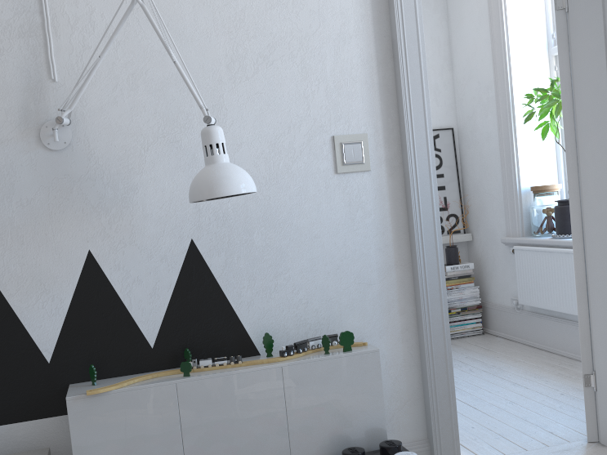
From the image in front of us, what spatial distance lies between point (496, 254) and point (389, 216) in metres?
2.98

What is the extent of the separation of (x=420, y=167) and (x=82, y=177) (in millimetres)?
1118

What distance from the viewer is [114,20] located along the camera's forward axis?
2.29 meters

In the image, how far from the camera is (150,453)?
2.16m

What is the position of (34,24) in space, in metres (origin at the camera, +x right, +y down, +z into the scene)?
(-0.82, -0.62, 2.23)

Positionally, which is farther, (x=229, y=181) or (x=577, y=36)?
(x=577, y=36)

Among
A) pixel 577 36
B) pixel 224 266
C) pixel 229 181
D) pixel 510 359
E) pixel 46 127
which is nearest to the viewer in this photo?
pixel 229 181

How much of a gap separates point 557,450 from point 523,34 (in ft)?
9.78

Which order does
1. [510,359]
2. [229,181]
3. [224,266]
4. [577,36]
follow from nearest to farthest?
1. [229,181]
2. [224,266]
3. [577,36]
4. [510,359]

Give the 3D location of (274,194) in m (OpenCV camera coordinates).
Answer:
(-0.10, -0.11, 2.43)

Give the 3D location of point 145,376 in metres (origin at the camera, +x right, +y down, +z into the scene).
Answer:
(-0.49, 0.46, 2.22)

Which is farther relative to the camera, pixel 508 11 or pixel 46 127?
pixel 508 11

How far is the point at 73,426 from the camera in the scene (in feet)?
6.88

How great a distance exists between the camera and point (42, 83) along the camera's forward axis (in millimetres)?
2241

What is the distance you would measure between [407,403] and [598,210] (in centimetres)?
109

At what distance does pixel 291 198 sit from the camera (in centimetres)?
244

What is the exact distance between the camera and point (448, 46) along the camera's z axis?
5654 mm

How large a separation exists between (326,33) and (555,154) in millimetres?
3000

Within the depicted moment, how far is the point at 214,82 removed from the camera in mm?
2373

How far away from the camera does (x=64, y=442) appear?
89.0 inches

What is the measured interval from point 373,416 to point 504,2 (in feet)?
11.5

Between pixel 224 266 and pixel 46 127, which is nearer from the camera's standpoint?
pixel 46 127

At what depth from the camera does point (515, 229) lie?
4.97 m
